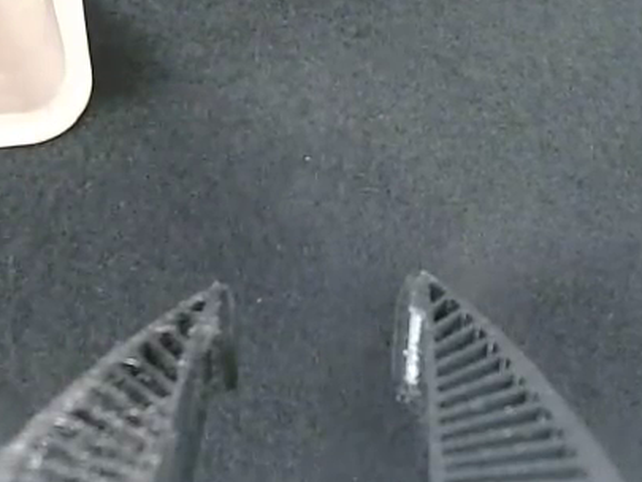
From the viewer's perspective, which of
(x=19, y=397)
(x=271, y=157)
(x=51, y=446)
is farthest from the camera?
(x=271, y=157)

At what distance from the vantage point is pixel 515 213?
194 mm

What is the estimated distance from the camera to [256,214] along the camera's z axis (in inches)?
7.30

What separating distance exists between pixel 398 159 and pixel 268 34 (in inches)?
1.99

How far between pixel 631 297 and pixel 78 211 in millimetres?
144

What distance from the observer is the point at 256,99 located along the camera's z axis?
19.3 centimetres

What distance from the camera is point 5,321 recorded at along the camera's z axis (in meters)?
0.172

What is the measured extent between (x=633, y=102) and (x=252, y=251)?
11.5 centimetres

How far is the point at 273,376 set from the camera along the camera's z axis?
176 millimetres

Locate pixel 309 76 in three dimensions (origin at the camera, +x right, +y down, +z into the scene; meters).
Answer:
(-0.003, -0.045, 0.197)

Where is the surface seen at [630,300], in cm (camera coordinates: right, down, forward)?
(8.0, 1.5, 19.1)

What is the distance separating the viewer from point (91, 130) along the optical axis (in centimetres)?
18.6

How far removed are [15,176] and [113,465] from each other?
118mm

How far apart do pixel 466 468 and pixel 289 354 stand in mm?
86

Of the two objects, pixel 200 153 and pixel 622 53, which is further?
pixel 622 53

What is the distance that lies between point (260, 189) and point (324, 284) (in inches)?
1.18

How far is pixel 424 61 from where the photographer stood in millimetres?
202

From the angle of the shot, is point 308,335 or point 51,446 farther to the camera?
point 308,335

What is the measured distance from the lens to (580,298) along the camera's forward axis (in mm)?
190

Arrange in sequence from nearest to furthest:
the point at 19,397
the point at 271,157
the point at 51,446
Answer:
the point at 51,446, the point at 19,397, the point at 271,157

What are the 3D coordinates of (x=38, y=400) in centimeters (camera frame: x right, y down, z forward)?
(-6.6, 3.7, 16.9)

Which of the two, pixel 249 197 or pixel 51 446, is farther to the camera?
pixel 249 197

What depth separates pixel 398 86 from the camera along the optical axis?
199 mm
